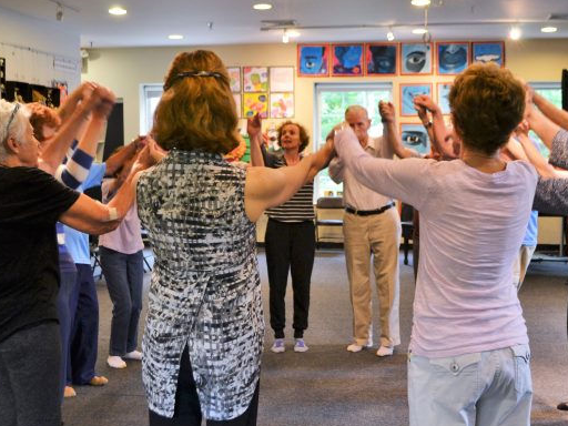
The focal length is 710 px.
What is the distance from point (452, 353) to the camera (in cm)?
176

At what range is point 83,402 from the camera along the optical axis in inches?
162

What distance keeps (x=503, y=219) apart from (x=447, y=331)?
315 mm

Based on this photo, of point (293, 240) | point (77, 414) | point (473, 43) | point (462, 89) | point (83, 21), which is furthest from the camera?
point (473, 43)

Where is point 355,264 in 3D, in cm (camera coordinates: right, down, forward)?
(50, 36, 489)

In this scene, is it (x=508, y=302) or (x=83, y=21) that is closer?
(x=508, y=302)

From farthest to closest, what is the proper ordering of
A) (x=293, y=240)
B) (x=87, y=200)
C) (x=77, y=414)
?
(x=293, y=240)
(x=77, y=414)
(x=87, y=200)

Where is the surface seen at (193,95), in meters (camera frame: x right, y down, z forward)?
(-0.23, -0.30, 1.82)

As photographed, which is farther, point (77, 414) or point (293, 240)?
point (293, 240)

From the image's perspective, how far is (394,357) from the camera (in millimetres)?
4852

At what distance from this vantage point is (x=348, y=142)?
1.98 m

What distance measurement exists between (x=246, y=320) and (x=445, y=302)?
52cm

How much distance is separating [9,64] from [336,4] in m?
3.55

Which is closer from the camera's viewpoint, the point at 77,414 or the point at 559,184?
the point at 559,184

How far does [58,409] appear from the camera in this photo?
231 cm

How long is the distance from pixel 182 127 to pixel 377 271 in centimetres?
328

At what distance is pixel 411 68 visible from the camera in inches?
395

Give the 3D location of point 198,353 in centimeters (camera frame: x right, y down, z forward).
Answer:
(-22, 36, 184)

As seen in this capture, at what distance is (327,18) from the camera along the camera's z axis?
8.03m

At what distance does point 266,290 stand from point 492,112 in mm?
5775

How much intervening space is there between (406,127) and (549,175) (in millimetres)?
8066

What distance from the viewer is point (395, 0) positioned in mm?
7005

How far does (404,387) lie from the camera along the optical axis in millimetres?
4225
